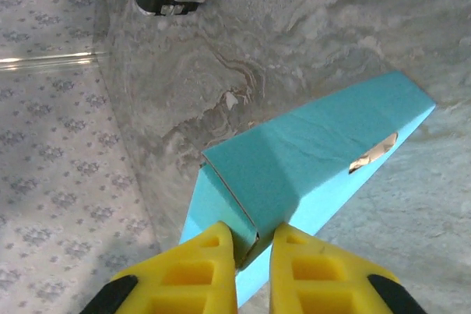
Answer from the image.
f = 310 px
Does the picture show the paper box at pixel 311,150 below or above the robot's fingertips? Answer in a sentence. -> In the picture, the paper box at pixel 311,150 is above the robot's fingertips.
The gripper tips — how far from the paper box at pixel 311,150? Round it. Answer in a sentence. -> I estimate 3 cm.
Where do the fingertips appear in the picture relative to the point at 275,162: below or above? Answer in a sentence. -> In the picture, the fingertips are below the point at 275,162.
